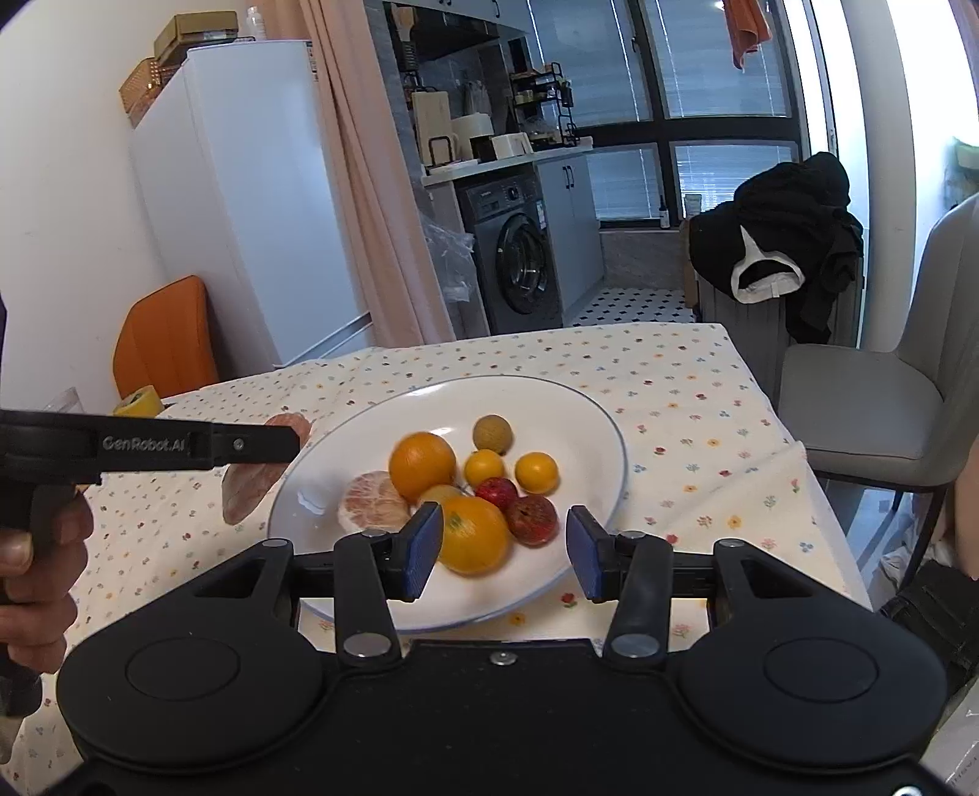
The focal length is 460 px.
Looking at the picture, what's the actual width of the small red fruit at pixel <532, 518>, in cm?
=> 2.4 centimetres.
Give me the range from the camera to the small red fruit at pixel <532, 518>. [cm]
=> 21.9 centimetres.
